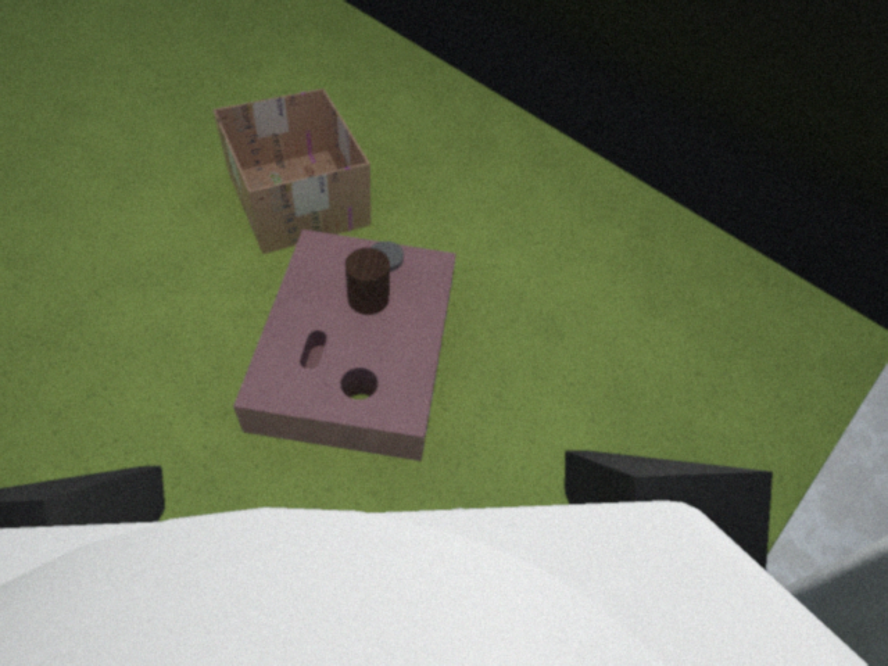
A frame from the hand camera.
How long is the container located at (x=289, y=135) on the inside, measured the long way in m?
about 0.125 m
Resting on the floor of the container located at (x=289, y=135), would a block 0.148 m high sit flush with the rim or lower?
no
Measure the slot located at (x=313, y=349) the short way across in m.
about 0.016 m
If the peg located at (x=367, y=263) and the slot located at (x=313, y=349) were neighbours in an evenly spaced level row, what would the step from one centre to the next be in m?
about 0.068 m
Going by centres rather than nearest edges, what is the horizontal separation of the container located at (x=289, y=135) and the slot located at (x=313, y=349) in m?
about 0.226 m
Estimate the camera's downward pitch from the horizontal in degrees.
about 53°
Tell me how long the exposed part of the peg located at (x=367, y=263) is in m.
about 0.044 m
